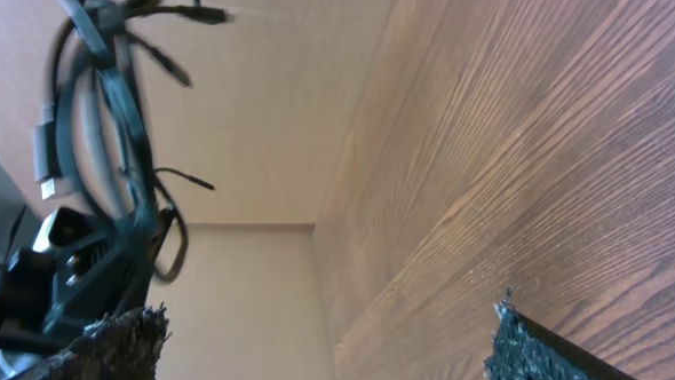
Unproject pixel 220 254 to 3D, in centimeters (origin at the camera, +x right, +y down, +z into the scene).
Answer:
(-35.5, 19.6, 111.7)

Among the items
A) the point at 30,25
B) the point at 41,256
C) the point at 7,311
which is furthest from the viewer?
the point at 30,25

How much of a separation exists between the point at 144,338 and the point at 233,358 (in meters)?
1.00

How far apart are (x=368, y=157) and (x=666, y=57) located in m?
0.53

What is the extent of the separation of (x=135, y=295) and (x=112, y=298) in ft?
0.04

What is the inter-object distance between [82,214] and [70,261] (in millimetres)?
76

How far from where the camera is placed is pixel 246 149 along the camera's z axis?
875mm

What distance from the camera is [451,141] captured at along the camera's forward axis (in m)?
0.48

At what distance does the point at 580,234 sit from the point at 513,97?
0.487ft

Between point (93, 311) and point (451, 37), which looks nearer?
point (93, 311)

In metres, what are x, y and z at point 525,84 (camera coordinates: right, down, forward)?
(0.181, -0.102, 0.358)

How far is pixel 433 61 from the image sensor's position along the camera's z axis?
515 mm

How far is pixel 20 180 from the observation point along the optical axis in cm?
85.5

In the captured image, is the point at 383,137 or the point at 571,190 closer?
the point at 571,190

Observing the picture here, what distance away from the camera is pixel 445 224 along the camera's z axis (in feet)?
1.61

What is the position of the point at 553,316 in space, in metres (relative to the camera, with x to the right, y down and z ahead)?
(0.192, 0.113, 0.330)

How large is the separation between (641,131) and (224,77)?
64.3 centimetres

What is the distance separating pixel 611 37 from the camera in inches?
10.98

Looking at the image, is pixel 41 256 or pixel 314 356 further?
pixel 314 356

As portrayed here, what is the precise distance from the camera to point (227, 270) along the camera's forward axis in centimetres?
109.6

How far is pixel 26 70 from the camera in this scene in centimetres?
64.5

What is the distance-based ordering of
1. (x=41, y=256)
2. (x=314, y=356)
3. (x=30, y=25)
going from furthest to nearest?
(x=314, y=356)
(x=30, y=25)
(x=41, y=256)

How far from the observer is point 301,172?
38.33 inches
